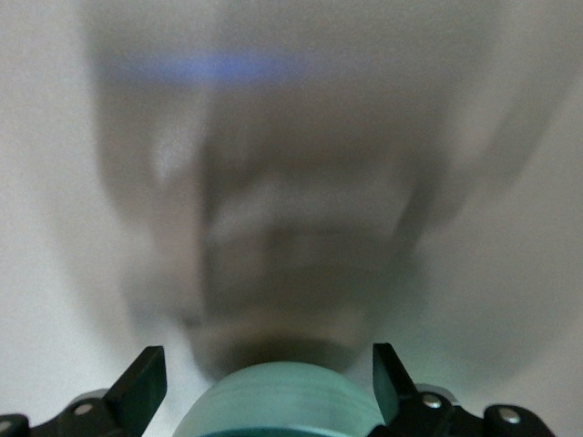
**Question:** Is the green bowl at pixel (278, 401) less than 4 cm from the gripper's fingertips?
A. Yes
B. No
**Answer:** A

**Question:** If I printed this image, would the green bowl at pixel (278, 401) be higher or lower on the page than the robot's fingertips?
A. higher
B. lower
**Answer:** B

